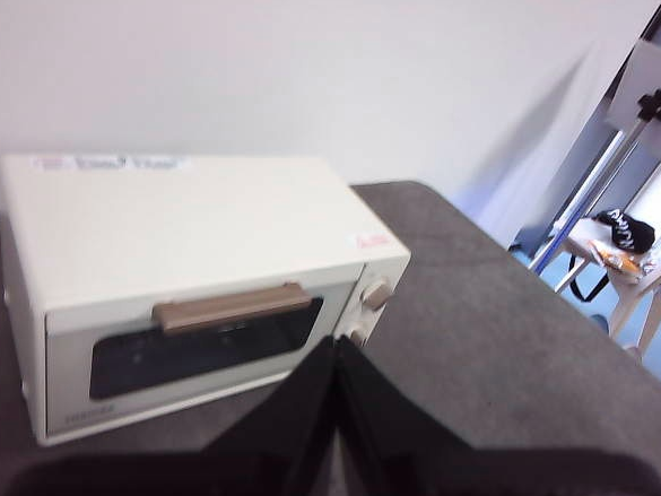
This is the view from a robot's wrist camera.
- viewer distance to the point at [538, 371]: 0.801 m.
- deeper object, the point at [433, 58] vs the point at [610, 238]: The point at [610, 238].
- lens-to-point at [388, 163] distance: 1.123 m.
